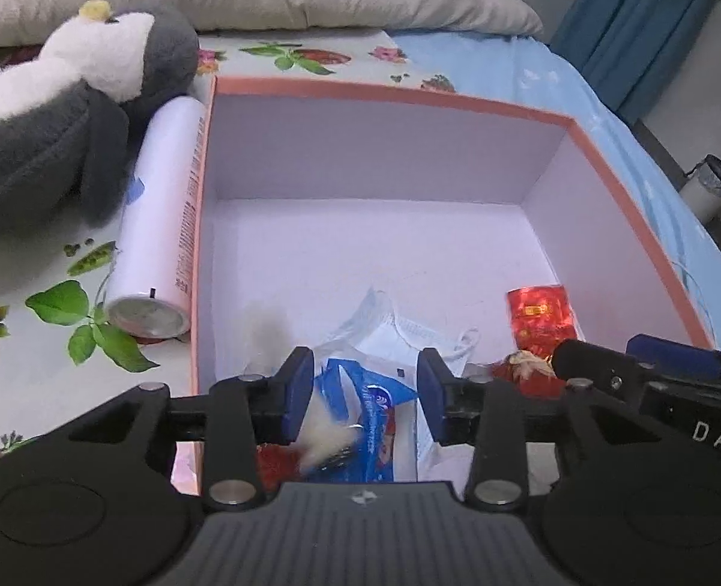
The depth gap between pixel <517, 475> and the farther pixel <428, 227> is thirty-two centimetres.
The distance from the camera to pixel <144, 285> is twenty-four centimetres.
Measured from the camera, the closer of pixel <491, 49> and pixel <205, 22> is pixel <205, 22>.
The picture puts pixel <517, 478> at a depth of six centimetres.
